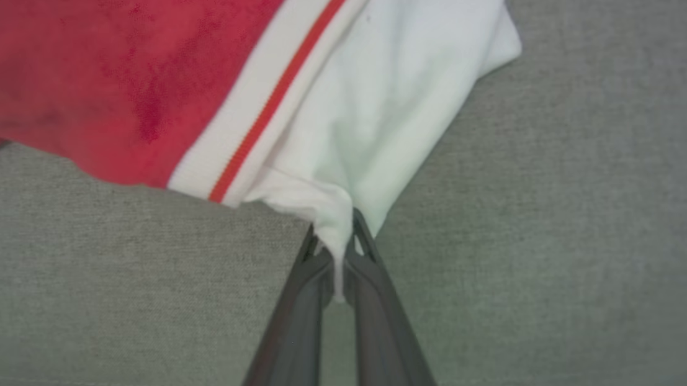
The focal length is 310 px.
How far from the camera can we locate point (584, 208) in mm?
110

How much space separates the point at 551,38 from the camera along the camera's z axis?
0.362 ft

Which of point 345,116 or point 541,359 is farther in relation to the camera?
point 541,359

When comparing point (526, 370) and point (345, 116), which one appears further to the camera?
point (526, 370)

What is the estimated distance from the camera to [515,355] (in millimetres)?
118

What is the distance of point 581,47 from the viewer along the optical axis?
0.358 ft

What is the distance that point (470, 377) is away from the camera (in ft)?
0.390

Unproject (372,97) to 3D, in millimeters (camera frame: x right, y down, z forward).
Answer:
(9, -31, 99)

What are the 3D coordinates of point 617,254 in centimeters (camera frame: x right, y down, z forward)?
(10.4, 2.3, 11.3)

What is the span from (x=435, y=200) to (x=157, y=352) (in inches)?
4.97

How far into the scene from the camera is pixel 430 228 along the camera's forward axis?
0.111 meters

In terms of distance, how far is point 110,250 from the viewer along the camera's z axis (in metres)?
0.115

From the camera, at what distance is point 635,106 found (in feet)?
0.349

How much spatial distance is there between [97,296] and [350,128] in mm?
119

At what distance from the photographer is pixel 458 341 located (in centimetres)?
11.5

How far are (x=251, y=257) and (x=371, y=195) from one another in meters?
0.049

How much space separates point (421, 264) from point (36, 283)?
157 mm

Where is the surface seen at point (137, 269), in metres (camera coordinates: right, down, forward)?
(-0.080, 0.030, 0.113)

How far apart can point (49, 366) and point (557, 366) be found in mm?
217
